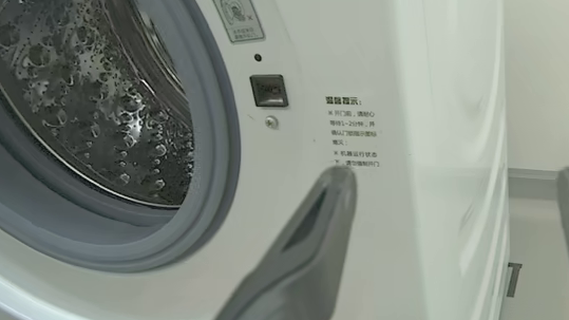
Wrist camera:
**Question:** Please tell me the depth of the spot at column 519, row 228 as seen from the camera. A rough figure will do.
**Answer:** 86 centimetres, roughly.

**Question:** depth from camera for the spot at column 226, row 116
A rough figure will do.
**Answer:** It's about 36 centimetres away.

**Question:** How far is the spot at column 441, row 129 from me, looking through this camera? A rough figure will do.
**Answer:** Somewhere near 35 centimetres.

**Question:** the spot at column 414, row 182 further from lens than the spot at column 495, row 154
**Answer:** No.

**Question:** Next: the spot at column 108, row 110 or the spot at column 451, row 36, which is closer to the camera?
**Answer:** The spot at column 451, row 36 is closest.

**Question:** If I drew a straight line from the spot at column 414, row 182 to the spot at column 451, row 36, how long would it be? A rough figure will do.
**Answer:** My estimate is 13 centimetres.

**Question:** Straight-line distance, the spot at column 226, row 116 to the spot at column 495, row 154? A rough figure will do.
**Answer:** Roughly 37 centimetres in a straight line.

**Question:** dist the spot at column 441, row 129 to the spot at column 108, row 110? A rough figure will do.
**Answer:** Approximately 39 centimetres.

